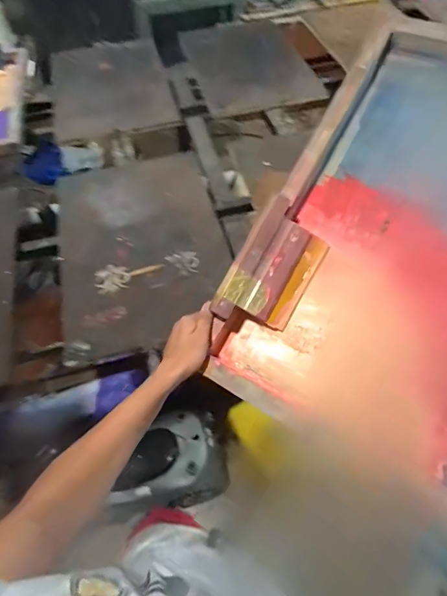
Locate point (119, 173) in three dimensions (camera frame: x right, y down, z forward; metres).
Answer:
(-0.295, -0.354, 1.137)

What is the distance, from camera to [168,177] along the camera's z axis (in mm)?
1157

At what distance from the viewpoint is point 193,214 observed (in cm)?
103.9

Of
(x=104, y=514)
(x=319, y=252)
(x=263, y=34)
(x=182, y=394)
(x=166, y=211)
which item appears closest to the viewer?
(x=319, y=252)

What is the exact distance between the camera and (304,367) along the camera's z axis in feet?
1.958

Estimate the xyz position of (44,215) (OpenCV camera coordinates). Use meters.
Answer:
(-0.939, -0.433, 2.100)

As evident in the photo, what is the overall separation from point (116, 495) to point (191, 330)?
1004 millimetres

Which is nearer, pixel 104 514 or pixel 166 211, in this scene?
pixel 166 211

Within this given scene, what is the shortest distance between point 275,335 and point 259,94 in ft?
5.257

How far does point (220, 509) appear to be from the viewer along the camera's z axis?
146.7 cm

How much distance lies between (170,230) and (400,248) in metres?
0.592

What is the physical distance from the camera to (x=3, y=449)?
1557 millimetres

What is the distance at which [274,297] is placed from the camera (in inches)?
23.44

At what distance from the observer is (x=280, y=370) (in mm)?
597

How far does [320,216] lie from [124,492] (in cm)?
113.4

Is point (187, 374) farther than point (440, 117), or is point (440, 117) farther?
point (440, 117)

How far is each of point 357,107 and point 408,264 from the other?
28.7cm

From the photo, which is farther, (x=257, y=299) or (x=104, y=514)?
(x=104, y=514)

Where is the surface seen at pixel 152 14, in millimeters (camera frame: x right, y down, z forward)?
(-362, -1444, 2042)

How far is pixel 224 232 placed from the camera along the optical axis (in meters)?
1.114

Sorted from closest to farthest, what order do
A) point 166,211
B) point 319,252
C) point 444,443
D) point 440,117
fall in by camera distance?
point 444,443, point 319,252, point 440,117, point 166,211

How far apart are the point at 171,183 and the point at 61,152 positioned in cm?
178.1

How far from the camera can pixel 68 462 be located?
1.575 feet
